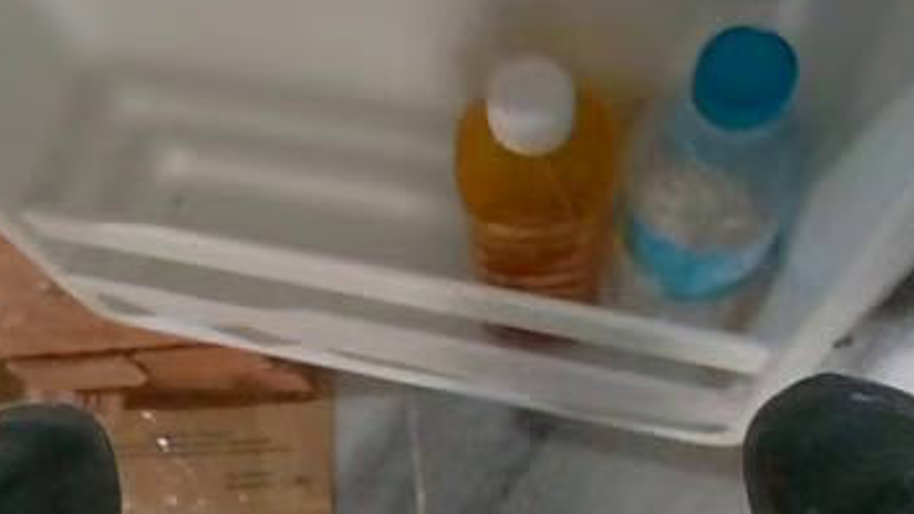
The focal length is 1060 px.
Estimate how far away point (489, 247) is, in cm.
44.8
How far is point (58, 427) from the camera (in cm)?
8.9
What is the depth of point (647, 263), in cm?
43.7
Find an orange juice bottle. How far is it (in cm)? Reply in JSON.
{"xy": [533, 183], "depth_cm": 41.4}
